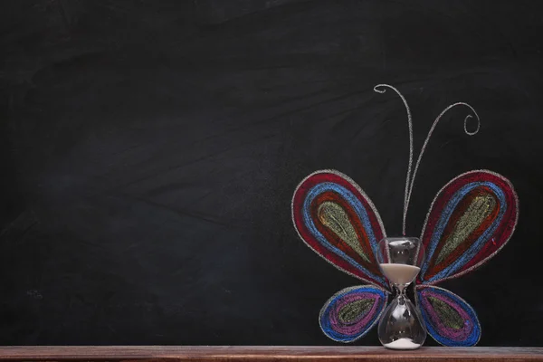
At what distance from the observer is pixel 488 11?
273cm

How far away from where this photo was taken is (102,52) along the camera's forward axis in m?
2.74

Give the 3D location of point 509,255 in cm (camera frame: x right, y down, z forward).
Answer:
(85, 27, 261)

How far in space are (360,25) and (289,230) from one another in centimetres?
81

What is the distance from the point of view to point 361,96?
270cm

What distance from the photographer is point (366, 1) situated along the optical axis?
8.99ft

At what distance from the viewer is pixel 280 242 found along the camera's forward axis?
2639 millimetres

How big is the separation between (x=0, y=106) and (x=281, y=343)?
4.47 ft

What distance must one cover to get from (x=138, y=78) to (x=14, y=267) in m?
0.83

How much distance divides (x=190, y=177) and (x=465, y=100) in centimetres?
105

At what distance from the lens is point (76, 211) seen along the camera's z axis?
8.75 ft

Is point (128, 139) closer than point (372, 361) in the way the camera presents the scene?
No

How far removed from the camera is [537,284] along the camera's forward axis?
260cm

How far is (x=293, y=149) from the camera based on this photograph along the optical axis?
105 inches

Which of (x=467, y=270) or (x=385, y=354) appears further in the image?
(x=467, y=270)

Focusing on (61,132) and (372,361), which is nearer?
(372,361)

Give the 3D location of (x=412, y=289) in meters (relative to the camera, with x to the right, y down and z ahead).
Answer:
(0.50, 0.39, 2.60)

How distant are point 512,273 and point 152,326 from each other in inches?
51.3

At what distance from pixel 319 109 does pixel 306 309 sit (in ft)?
2.41

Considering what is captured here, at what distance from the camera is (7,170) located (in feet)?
8.84

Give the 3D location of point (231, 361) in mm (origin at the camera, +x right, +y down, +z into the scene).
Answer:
(-120, 536, 2164)
